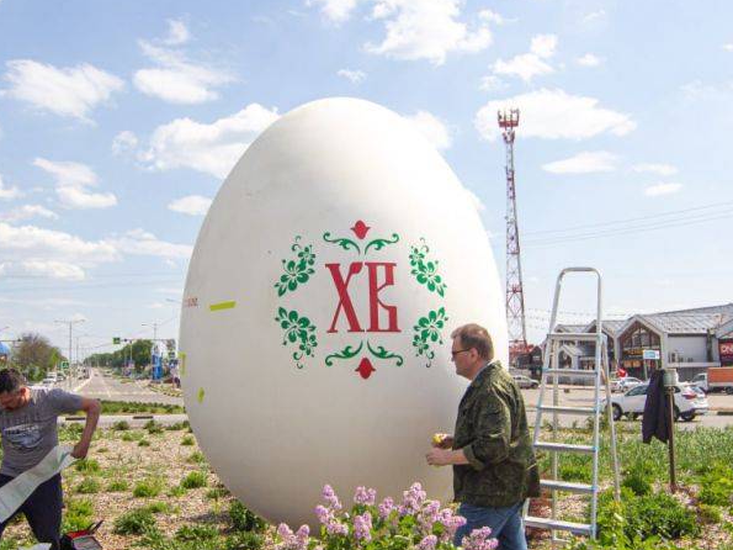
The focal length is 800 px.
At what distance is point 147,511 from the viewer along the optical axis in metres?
8.61

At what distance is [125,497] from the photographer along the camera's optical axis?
10468 millimetres

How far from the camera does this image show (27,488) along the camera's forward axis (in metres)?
5.54

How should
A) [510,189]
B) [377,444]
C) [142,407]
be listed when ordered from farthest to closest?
[510,189] → [142,407] → [377,444]

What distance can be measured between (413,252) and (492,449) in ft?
5.26

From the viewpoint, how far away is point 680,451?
14187mm

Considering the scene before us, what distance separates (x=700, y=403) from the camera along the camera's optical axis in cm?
2880

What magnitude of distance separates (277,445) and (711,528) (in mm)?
5400

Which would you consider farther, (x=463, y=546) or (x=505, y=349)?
(x=505, y=349)

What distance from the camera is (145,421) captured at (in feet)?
87.3

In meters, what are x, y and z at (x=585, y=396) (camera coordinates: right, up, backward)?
(13.80, -7.69, -51.08)

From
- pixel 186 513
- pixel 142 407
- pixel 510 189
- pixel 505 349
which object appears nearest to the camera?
pixel 505 349

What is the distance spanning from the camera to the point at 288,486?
5.46m

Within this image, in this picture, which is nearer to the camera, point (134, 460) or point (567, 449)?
point (567, 449)

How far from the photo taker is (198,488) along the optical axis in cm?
1114

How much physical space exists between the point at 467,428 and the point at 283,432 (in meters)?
1.28

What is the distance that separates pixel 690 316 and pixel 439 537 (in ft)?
242

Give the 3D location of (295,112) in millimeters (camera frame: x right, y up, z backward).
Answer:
(-572, 1281, -6409)

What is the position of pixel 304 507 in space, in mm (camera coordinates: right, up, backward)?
(-435, -1631, -5567)

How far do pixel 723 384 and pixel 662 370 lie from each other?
1780 inches

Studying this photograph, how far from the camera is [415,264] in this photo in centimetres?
555

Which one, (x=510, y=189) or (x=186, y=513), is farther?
(x=510, y=189)

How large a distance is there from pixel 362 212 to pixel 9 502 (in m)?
3.18
